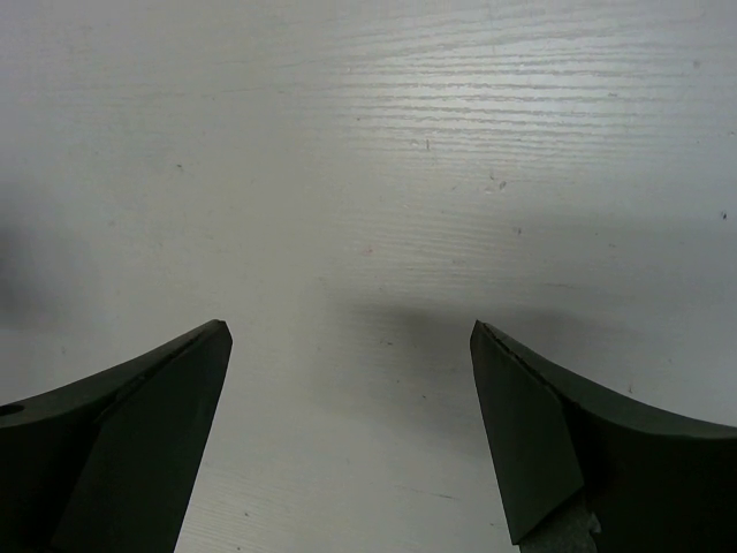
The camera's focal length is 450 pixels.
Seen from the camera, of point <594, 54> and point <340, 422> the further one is point <340, 422>.
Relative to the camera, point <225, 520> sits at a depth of 32.9cm.
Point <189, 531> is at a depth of 34.6cm.
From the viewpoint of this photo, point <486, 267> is 22.3cm away.
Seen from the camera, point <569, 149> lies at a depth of 19.8cm.
